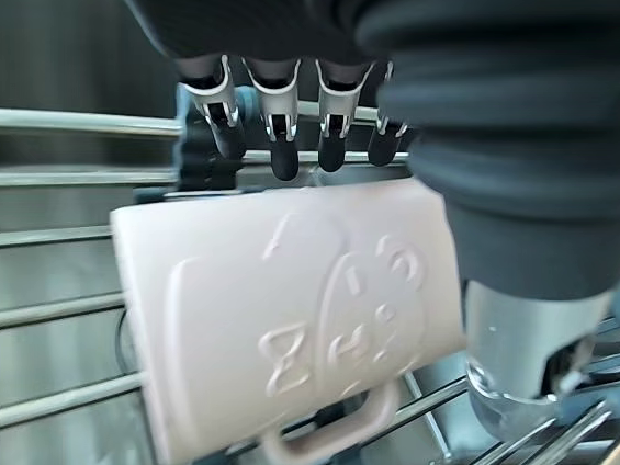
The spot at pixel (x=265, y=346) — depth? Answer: Around 93 mm
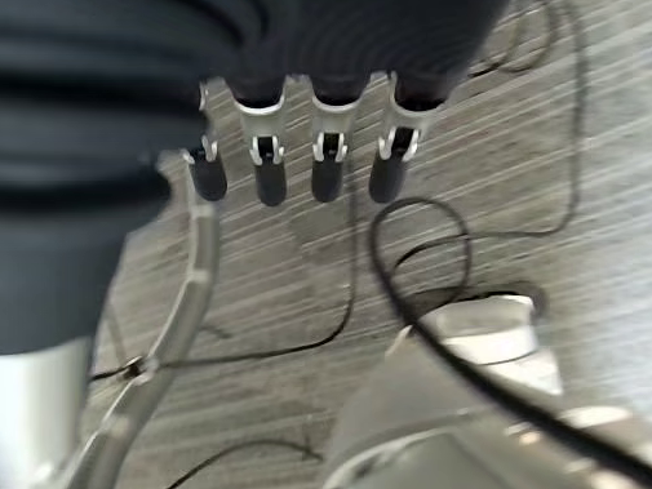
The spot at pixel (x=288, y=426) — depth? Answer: Around 658 mm
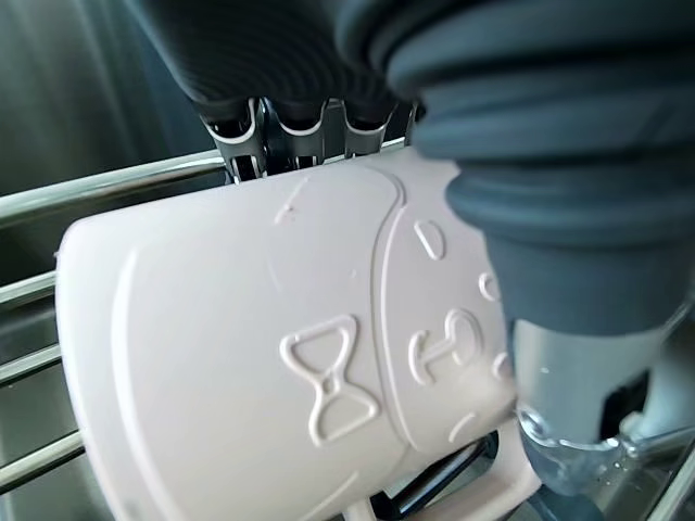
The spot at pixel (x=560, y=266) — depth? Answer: Around 56 mm
